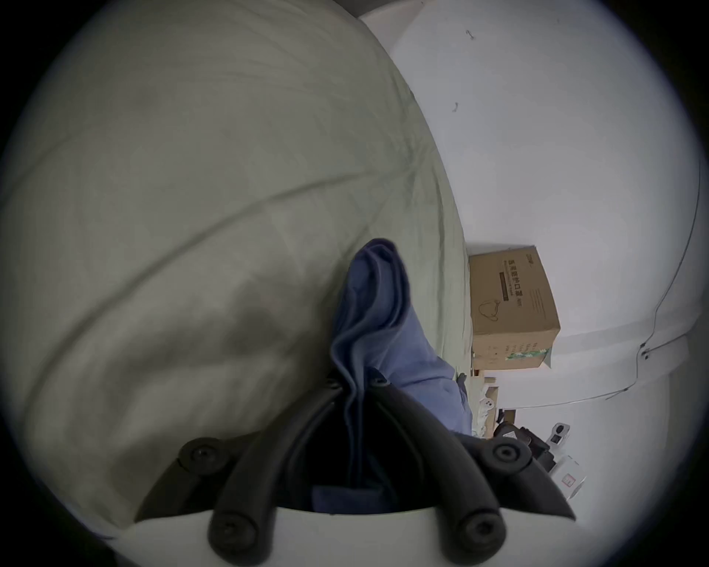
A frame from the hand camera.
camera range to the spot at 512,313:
88.1 cm
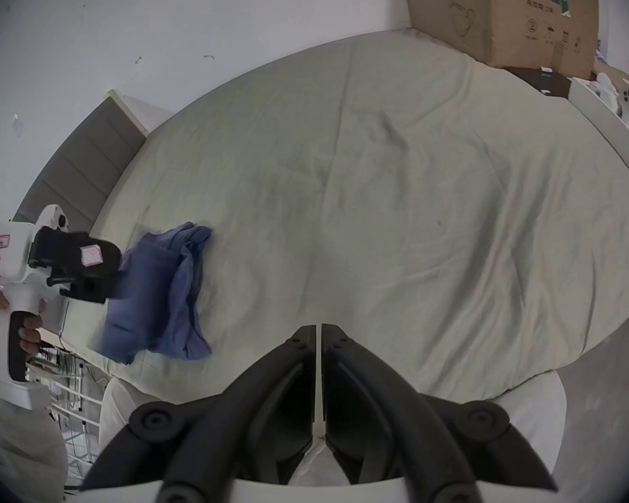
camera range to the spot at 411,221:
23.0 cm
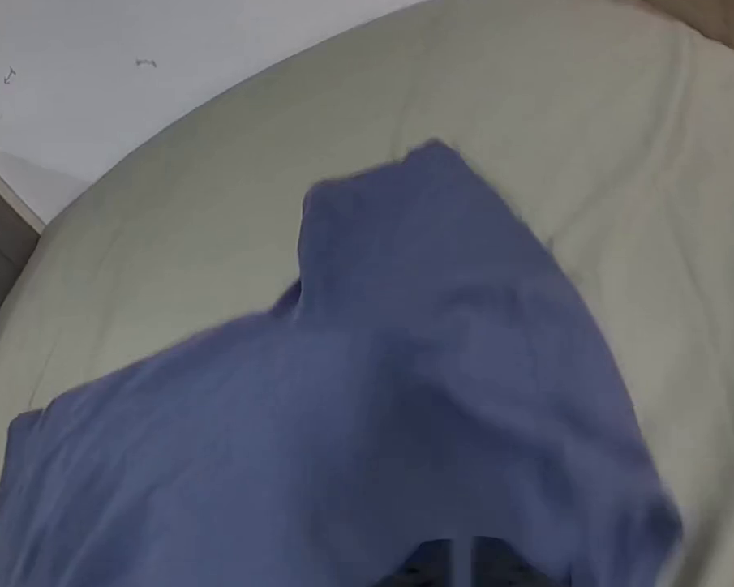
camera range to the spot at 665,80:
35.0 cm
